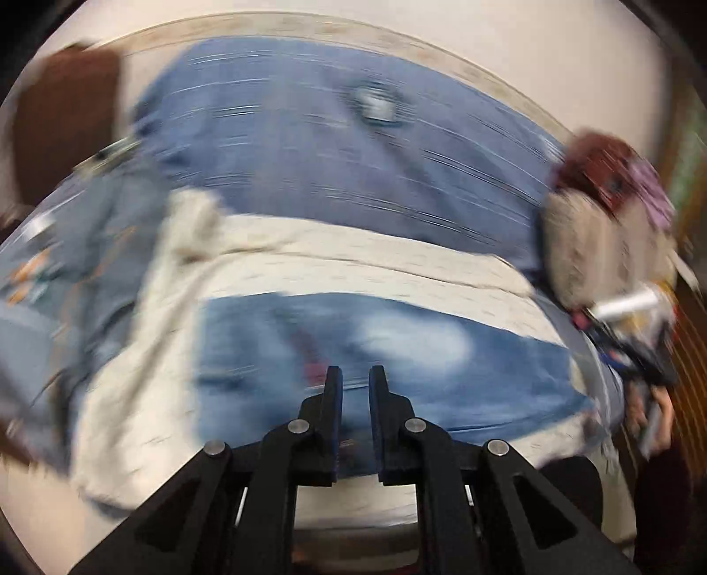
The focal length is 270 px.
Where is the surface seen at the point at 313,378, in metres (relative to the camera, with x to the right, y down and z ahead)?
(-0.037, 0.073, 0.258)

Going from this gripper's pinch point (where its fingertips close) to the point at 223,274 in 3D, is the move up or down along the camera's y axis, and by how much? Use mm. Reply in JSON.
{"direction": "up", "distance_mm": 81}

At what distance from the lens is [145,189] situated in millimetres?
350

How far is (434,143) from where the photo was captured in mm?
503

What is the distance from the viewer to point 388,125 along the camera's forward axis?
1.553 ft

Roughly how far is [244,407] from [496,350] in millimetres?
349

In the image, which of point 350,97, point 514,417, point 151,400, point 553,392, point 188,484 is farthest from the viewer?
point 350,97

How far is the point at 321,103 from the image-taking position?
0.43 meters

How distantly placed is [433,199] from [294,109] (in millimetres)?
353

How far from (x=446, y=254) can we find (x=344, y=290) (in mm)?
285

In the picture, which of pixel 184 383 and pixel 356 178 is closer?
pixel 184 383

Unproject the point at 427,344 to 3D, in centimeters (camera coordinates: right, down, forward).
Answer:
(9.7, 5.1, 33.6)

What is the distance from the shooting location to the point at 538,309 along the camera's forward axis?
534 millimetres

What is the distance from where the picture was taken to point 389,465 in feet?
0.21

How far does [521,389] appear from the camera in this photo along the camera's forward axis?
1.095 feet

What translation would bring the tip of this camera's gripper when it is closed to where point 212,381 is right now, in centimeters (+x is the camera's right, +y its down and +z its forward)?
(-12.7, 3.5, 8.7)

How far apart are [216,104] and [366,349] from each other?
0.54 meters

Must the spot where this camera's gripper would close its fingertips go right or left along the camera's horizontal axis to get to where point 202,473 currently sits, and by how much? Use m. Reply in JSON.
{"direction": "left", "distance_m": 0.038}

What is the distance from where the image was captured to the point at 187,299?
32.1 cm

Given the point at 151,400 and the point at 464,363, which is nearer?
the point at 151,400

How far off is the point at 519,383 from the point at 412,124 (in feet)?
1.76

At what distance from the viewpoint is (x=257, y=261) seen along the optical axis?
42.4 cm

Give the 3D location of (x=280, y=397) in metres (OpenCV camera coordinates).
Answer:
(-0.065, 0.084, 0.230)

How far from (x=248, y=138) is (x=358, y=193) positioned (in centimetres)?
25.3

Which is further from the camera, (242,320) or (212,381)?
(242,320)

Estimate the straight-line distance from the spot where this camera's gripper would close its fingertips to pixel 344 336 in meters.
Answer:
0.18

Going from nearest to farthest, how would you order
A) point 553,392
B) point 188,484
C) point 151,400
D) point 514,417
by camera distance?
point 188,484, point 151,400, point 514,417, point 553,392
